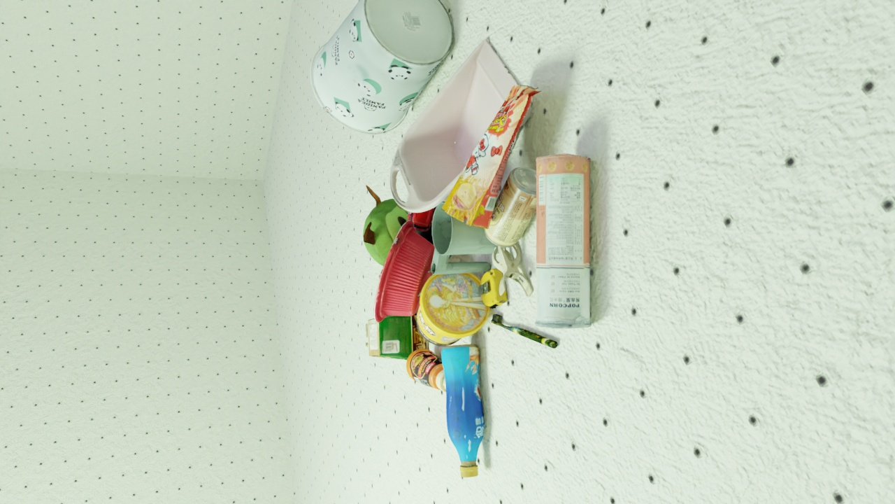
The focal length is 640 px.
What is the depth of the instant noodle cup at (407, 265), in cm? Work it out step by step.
Endpoints: (413, 223), (379, 321)
Physical size ≈ 18.8 cm
Size in pixels = √((413 − 379)² + (321 − 223)²) = 104 px
Depth = focal length × physical size ÷ size in pixels = 640 × 18.8 ÷ 104 = 115.7 cm
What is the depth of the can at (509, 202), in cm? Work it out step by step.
Endpoints: (531, 169), (500, 246)
Physical size ≈ 12.3 cm
Size in pixels = √((531 − 500)² + (246 − 169)²) = 83 px
Depth = focal length × physical size ÷ size in pixels = 640 × 12.3 ÷ 83 = 94.8 cm
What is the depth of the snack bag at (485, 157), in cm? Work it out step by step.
Endpoints: (516, 85), (465, 224)
Physical size ≈ 21.0 cm
Size in pixels = √((516 − 465)² + (224 − 85)²) = 148 px
Depth = focal length × physical size ÷ size in pixels = 640 × 21.0 ÷ 148 = 90.8 cm
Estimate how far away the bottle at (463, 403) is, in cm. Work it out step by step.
Endpoints: (459, 345), (469, 477)
Physical size ≈ 22.5 cm
Size in pixels = √((469 − 459)² + (477 − 345)²) = 132 px
Depth = focal length × physical size ÷ size in pixels = 640 × 22.5 ÷ 132 = 109.1 cm
